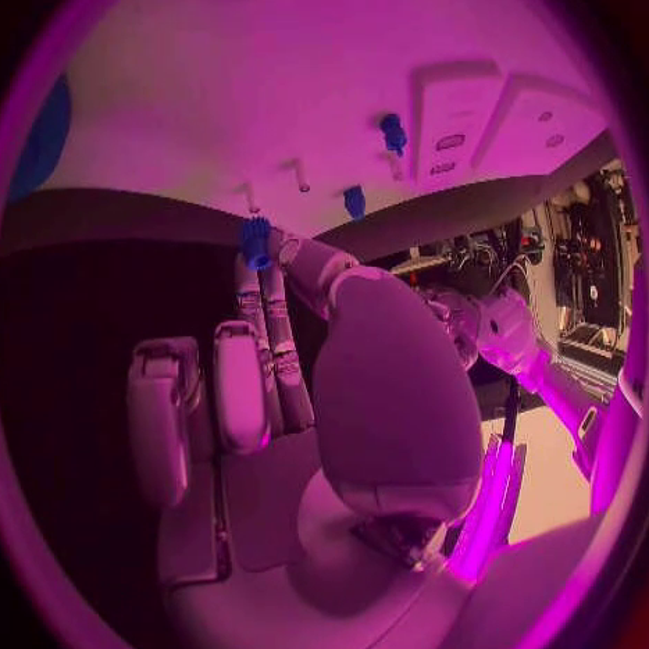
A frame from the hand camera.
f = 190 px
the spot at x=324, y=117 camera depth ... 78 mm.
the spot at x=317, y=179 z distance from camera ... 137 mm.
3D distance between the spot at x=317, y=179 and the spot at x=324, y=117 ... 59 mm.
